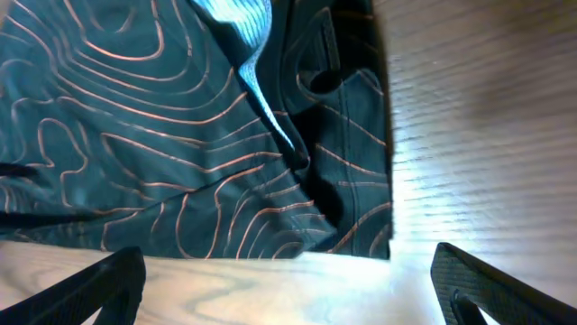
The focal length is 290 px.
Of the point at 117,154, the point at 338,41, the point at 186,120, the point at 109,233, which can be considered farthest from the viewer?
the point at 109,233

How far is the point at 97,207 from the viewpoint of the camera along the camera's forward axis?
0.245m

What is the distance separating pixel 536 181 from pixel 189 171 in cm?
16.9

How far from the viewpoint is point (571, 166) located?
11.3cm

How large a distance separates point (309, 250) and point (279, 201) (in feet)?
0.139

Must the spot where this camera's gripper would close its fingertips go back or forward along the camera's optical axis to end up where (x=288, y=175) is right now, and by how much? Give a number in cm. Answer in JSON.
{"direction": "forward", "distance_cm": 4.4}

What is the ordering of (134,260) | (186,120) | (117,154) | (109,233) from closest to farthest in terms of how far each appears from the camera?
(134,260) → (186,120) → (117,154) → (109,233)

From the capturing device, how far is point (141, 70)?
0.478ft

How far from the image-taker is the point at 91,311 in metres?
0.073

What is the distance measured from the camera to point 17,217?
0.993 ft

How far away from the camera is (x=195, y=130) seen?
154 mm

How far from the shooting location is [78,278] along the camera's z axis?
7.1 centimetres

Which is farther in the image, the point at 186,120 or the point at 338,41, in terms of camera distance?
the point at 186,120

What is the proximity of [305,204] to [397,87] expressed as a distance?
2.71 inches

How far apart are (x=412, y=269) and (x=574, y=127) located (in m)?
0.100

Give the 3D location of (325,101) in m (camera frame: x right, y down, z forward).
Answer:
(0.017, -0.025, 0.124)

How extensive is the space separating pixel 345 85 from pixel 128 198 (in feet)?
0.603

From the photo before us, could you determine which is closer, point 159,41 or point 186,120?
point 159,41

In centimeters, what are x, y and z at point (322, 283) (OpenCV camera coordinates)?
(2.5, 8.3, 19.8)

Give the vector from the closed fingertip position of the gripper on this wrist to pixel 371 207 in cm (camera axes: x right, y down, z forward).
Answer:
(4.4, -1.1, 5.3)

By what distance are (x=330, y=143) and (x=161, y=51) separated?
0.089 metres

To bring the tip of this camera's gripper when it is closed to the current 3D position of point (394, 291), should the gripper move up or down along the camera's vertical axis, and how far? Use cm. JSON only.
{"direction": "down", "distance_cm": 4.4}

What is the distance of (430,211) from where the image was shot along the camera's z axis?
0.143 m

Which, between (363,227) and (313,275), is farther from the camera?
(313,275)

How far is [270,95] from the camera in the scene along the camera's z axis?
121mm

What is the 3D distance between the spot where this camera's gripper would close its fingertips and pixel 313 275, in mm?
112

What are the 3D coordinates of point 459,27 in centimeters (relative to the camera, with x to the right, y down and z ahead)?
(6.2, -4.8, 10.4)
